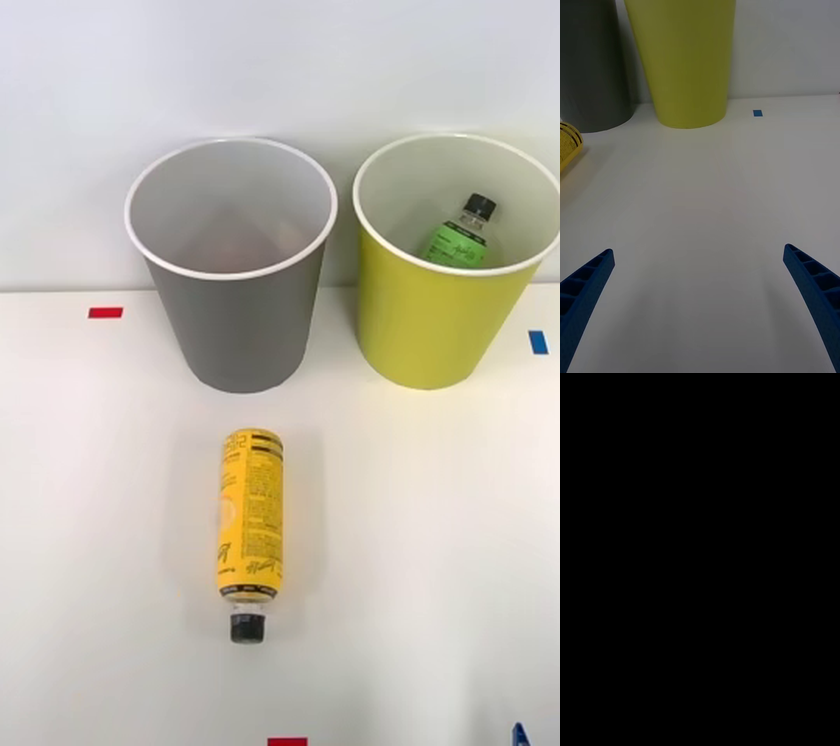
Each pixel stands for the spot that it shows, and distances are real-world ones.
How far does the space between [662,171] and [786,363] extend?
0.276 m

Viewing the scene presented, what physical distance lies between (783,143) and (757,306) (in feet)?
0.966

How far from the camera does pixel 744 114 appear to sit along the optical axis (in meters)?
0.514

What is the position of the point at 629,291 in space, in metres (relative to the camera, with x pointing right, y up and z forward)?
(-0.065, -0.097, 0.211)

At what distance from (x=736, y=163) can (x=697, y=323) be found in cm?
23.9

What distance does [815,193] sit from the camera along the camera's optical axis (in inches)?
11.70

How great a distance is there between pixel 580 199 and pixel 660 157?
14.2cm

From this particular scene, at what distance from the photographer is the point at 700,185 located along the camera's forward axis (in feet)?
1.072

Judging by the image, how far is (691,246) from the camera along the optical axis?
0.246m

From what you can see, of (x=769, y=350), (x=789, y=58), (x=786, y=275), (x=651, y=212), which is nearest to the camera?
(x=769, y=350)

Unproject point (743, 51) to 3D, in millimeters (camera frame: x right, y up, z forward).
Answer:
(103, 315, 527)

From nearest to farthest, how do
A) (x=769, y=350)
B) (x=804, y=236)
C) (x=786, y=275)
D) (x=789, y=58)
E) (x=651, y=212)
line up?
1. (x=769, y=350)
2. (x=786, y=275)
3. (x=804, y=236)
4. (x=651, y=212)
5. (x=789, y=58)

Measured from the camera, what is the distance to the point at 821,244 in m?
0.236

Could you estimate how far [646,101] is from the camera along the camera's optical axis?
622 millimetres

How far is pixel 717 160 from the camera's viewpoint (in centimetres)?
37.6

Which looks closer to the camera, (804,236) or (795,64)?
(804,236)

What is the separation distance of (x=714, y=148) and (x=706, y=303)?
267mm

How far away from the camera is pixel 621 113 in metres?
0.516

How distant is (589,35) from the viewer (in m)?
0.391

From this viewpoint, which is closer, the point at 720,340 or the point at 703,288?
the point at 720,340

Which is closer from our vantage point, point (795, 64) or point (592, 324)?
point (592, 324)

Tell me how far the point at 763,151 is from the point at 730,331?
282mm

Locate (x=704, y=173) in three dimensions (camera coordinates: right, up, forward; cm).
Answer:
(0.8, 2.0, 34.8)
